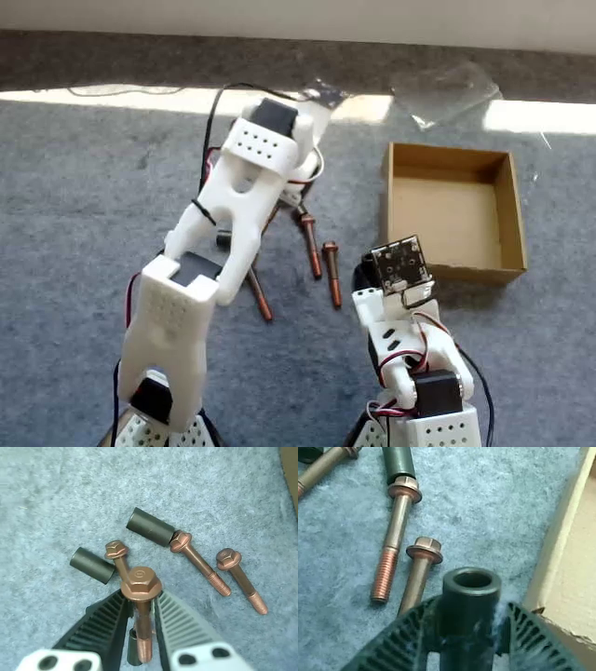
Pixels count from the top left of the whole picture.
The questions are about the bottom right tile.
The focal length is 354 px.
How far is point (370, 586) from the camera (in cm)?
19.0
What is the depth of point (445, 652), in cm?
11.3
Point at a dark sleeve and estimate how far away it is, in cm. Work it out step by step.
Location: (471, 620)
Opposite edges: (434, 623), (493, 629)
Apparent span = √((493 − 434)² + (629 − 623)²) = 59 px
Real span ≈ 1.9 cm
Depth = focal length × real span ÷ apparent span = 354 × 1.9 ÷ 59 = 11.4 cm
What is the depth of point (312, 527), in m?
0.20
